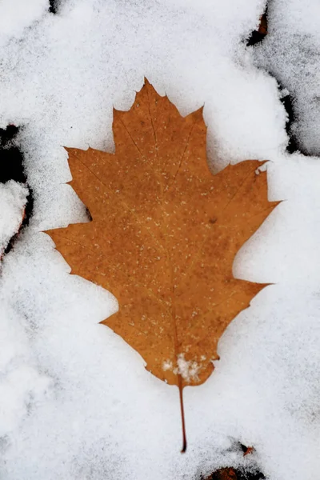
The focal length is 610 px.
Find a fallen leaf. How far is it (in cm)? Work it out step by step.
Location: (165, 234)
Edges: (146, 81), (184, 449)
Apparent size = sqrt((184 - 146)**2 + (449 - 81)**2) = 370 px
Physical size ~ 16.3 cm
Depth = focal length * physical size / apparent size = 610 * 16.3 / 370 = 26.9 cm
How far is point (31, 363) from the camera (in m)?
0.298
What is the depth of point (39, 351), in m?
0.298
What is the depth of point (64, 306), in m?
0.298
